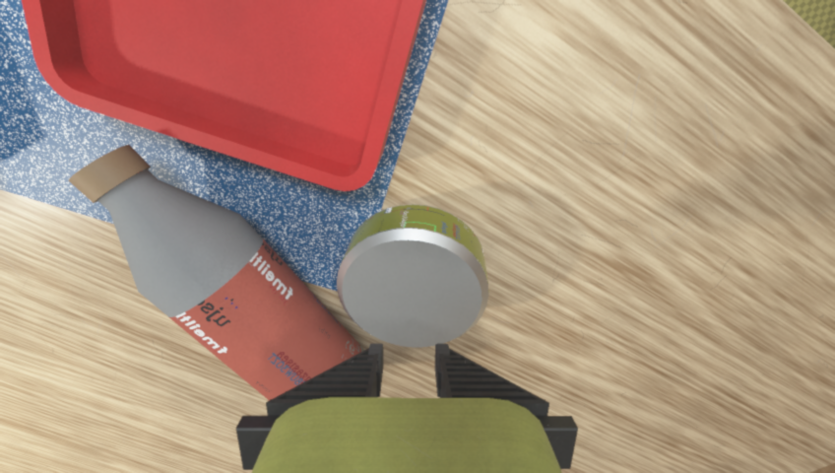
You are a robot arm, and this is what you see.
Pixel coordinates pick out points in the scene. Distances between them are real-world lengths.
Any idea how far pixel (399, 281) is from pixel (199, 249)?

~9.9 cm

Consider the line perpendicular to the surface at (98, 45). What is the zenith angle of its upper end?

~0°

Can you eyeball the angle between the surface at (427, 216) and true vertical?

~0°

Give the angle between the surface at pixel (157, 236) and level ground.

~41°

